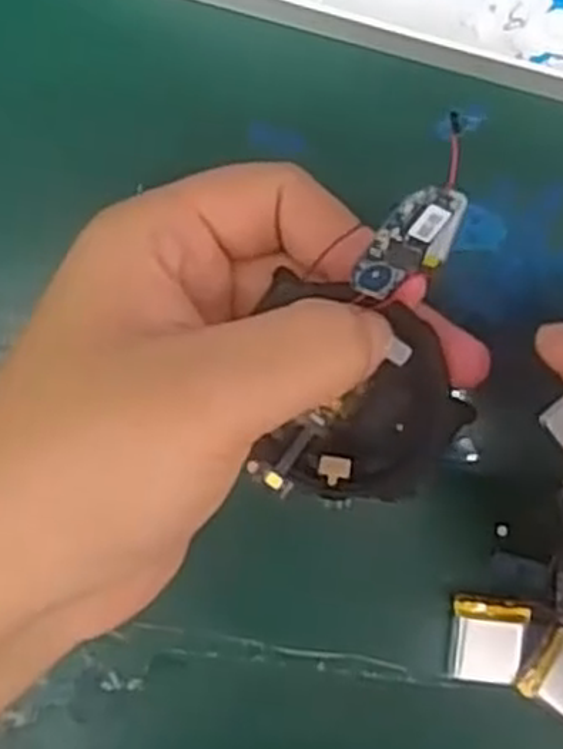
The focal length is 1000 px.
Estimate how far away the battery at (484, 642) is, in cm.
28.0
